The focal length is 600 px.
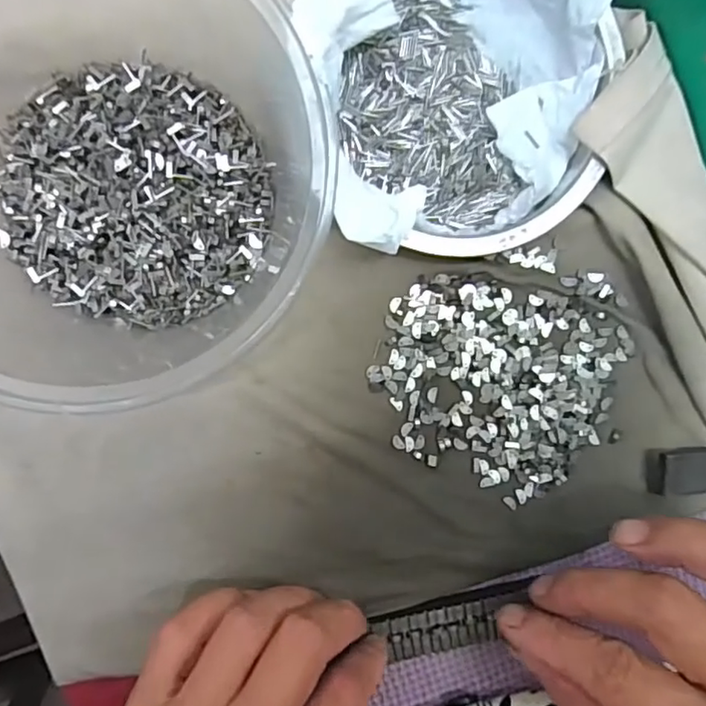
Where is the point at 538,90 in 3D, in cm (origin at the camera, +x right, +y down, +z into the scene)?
(7.6, -10.7, 23.8)

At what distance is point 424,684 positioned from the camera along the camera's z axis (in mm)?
260

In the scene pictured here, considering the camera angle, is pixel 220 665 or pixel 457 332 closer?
pixel 220 665

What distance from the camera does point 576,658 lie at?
0.197 m

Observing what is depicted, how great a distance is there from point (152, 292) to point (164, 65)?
87mm

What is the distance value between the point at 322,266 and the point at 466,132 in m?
0.081

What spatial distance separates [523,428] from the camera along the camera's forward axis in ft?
0.816

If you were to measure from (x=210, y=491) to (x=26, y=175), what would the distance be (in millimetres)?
139

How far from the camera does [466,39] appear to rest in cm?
23.9

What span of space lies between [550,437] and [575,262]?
0.073m

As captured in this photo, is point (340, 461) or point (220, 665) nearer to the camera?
point (220, 665)

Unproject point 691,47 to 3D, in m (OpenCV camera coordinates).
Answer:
(0.124, -0.112, 0.214)

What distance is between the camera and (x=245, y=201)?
23.3 cm

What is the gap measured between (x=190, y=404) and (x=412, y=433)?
0.091m

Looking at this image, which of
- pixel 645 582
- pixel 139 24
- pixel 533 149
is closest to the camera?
pixel 645 582

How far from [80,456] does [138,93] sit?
0.468ft

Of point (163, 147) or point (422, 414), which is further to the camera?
point (422, 414)

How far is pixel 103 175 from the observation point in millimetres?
215

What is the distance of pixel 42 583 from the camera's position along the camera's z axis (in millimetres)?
251

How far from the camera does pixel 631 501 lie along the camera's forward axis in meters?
0.254

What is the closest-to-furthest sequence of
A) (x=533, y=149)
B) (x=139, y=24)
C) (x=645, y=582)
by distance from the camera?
(x=645, y=582) → (x=139, y=24) → (x=533, y=149)

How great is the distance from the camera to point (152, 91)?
22.3cm

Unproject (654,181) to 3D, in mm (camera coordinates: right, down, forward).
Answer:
(116, -66, 226)
